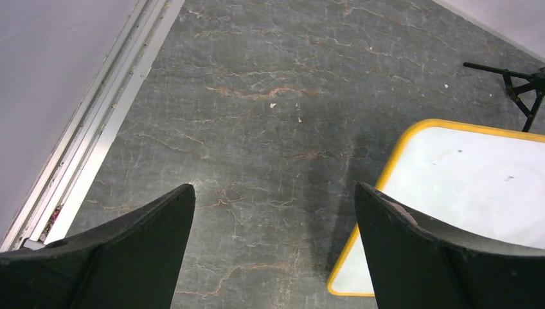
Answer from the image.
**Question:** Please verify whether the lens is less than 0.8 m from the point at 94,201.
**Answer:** yes

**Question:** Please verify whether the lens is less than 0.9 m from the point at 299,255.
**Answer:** yes

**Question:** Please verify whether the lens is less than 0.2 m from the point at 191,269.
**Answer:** no

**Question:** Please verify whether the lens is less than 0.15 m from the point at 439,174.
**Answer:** no

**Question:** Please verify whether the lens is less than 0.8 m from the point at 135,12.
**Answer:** yes

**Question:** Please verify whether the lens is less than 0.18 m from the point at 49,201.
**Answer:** no

